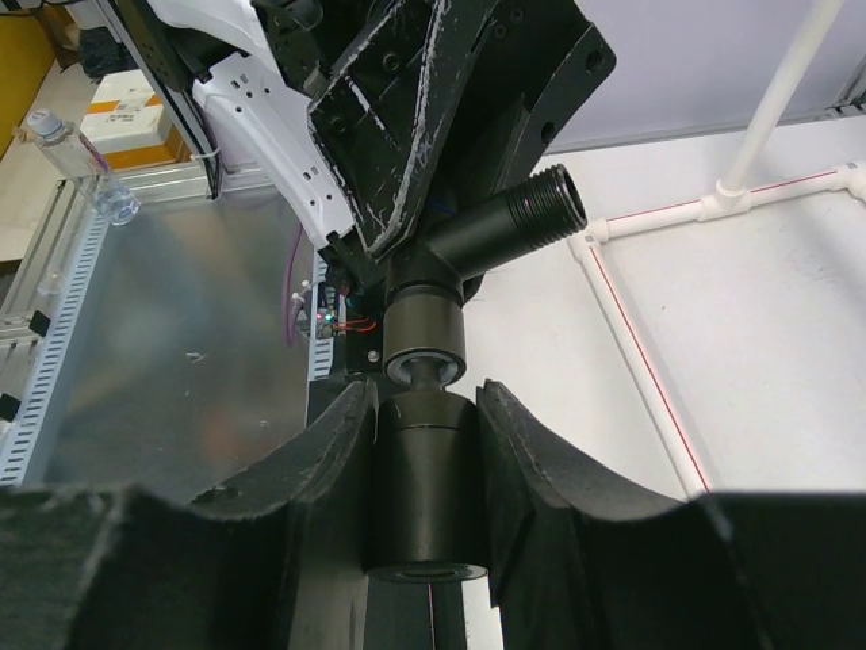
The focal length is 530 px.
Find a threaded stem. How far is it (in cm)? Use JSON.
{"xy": [545, 206], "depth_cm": 14.2}
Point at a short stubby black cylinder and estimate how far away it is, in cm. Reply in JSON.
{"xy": [428, 534], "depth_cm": 10.2}
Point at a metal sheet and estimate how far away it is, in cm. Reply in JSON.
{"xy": [181, 385], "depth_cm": 64.5}
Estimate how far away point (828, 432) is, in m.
0.540
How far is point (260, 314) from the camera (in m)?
0.692
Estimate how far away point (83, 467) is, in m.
0.598
